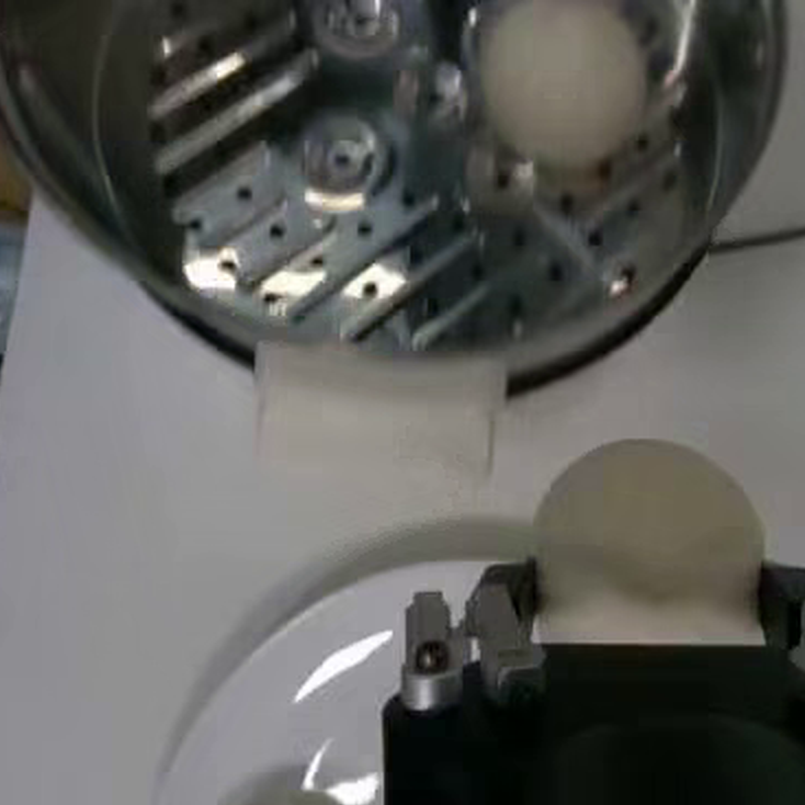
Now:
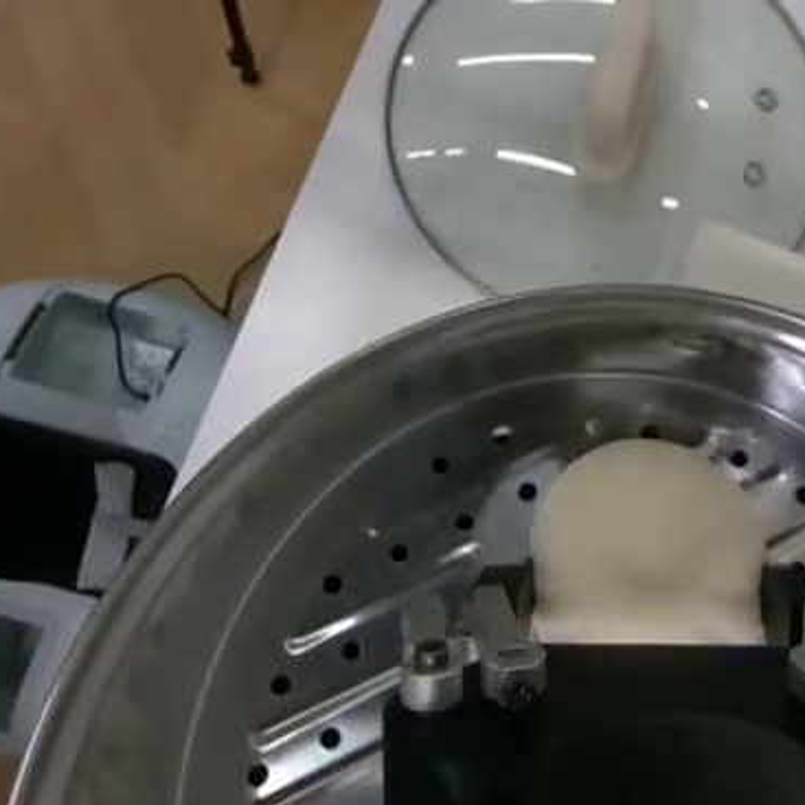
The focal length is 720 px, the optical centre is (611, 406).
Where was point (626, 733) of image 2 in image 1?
on the gripper
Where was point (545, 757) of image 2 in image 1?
on the gripper
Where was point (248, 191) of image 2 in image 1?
hidden
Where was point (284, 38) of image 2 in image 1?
out of view
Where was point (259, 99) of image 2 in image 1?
hidden
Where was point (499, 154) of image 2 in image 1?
out of view
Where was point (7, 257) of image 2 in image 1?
out of view
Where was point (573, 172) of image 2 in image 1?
out of view
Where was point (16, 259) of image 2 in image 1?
out of view
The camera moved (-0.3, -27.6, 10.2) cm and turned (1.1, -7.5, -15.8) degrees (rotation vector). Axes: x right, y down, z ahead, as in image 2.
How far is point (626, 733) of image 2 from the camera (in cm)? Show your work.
Same point in image 1: it moves with the camera, so can't triangulate
Estimated depth ≈ 13.7 cm
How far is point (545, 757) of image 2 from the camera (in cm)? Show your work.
Same point in image 1: it moves with the camera, so can't triangulate
Estimated depth ≈ 13.1 cm
